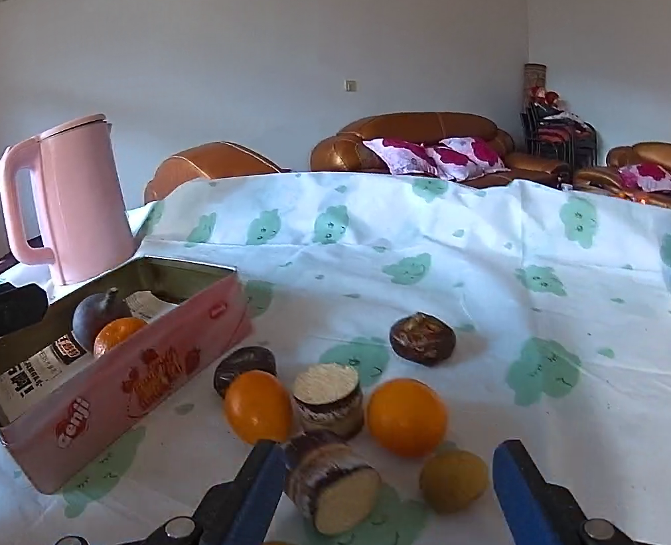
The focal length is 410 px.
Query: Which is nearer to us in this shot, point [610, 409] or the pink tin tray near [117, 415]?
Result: point [610, 409]
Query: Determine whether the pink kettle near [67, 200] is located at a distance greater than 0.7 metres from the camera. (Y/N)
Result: N
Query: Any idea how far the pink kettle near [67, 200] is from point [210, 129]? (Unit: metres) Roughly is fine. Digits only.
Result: 2.2
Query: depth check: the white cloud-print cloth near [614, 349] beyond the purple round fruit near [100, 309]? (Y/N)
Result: N
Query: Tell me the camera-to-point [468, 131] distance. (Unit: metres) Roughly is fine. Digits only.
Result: 3.3
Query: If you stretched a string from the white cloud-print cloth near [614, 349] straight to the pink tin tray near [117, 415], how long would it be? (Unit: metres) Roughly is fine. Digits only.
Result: 0.3
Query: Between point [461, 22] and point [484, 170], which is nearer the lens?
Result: point [484, 170]
